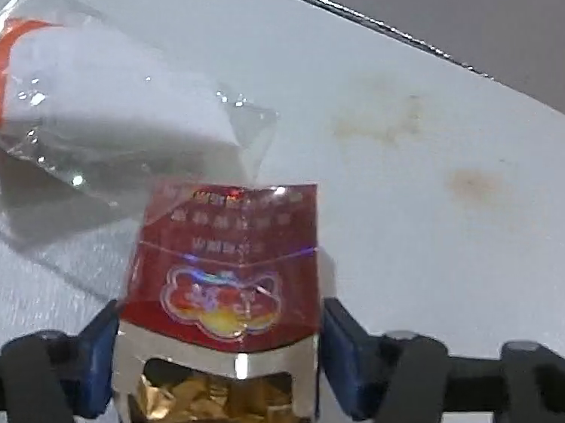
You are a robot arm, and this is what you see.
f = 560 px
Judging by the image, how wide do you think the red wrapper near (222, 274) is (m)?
0.045

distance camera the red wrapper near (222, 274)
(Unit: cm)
13.0

